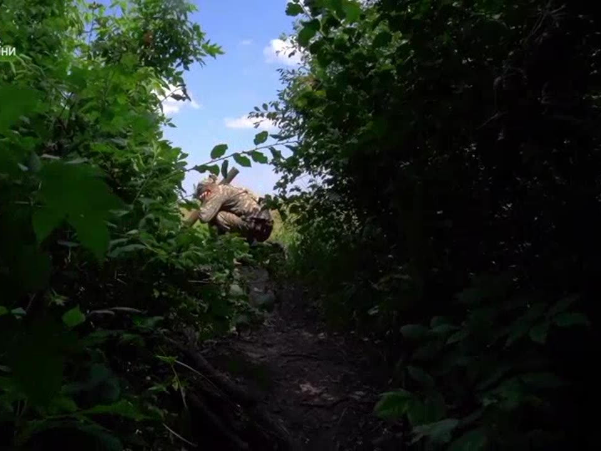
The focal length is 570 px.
In this picture, how far from the camera is the fallen branch near x=114, y=311?

Somewhere near 3.58 m.

